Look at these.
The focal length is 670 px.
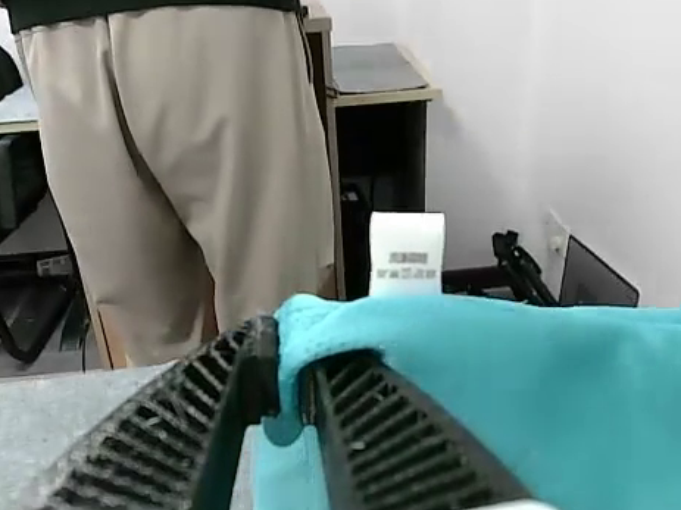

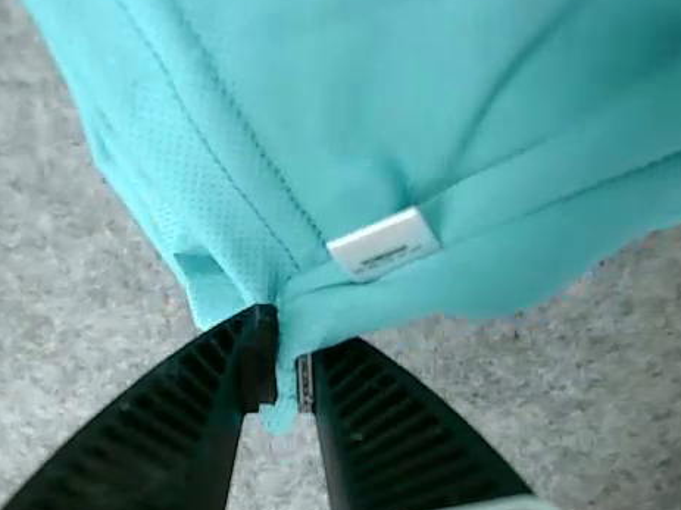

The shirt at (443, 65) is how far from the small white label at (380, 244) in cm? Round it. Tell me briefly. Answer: Roughly 3 centimeters.
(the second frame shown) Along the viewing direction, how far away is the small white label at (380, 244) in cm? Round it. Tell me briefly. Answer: Close to 13 centimeters.
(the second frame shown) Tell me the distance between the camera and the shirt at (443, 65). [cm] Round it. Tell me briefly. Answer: Depth: 11 centimeters.
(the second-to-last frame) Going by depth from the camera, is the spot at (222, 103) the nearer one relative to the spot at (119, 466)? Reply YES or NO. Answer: NO.
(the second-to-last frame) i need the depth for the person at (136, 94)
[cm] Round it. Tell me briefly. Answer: About 68 centimeters from the camera.
